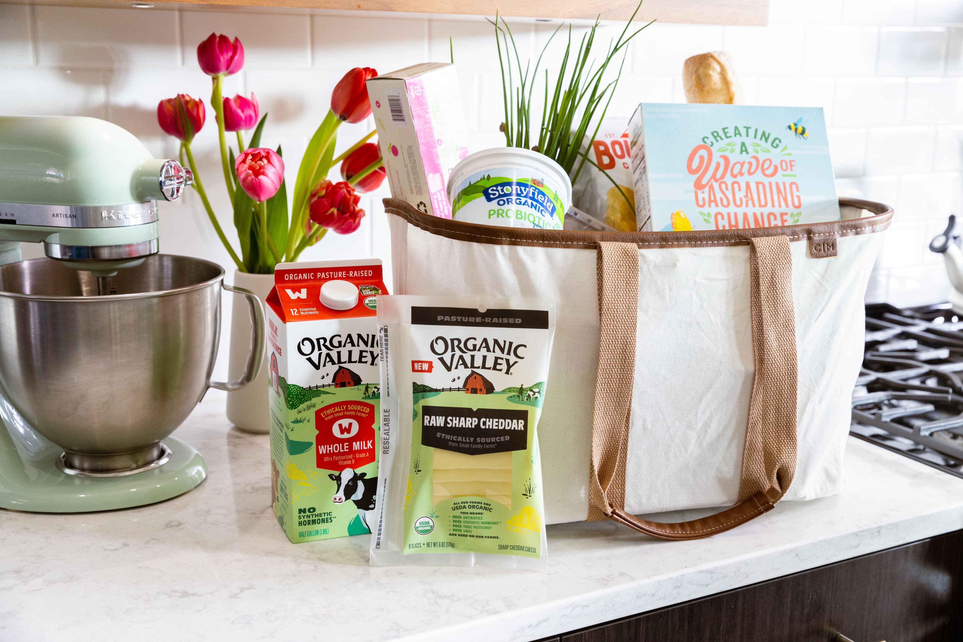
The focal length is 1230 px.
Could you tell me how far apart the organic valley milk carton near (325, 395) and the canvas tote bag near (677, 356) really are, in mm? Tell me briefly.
approx 312 mm
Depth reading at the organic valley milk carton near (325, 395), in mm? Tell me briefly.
Approximately 1087 mm.
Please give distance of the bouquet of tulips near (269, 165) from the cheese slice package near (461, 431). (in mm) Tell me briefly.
About 377 mm, straight-line.
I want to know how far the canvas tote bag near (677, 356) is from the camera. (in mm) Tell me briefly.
Estimated at 1083 mm.
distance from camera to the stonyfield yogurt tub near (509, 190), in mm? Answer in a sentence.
The stonyfield yogurt tub near (509, 190) sits about 1057 mm away.
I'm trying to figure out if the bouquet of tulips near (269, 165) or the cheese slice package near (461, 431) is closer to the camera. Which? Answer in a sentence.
It's the cheese slice package.
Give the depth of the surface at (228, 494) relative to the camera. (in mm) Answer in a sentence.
It's 1211 mm away.
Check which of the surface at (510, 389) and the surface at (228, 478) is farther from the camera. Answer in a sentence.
The surface at (228, 478), it's more distant.
